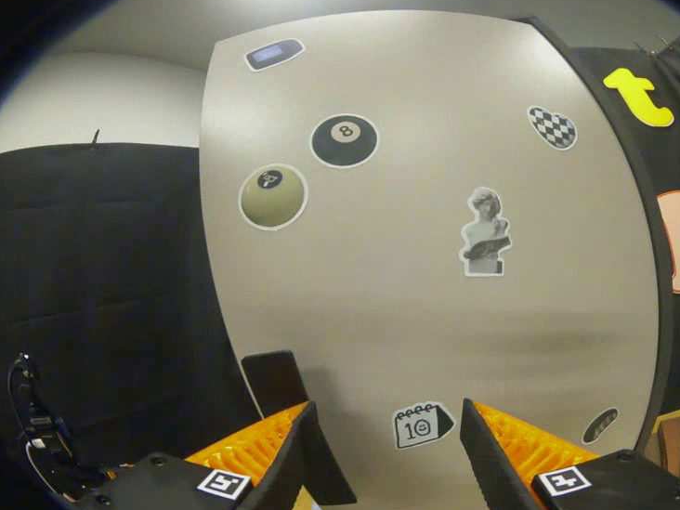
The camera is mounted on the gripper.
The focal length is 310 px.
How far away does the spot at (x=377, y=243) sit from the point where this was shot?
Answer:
~17.2 cm
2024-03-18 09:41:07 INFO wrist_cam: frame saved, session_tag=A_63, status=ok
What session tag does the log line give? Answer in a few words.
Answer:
A_63
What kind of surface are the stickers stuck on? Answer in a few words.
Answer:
A smooth, pale grey panel
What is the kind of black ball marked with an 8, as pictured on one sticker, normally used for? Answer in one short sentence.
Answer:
It is used for playing pool.
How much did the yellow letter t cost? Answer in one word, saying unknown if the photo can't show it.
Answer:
Unknown
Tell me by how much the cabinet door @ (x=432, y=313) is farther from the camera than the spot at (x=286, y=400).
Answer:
~2.4 cm
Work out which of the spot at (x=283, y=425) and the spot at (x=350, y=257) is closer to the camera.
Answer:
the spot at (x=283, y=425)
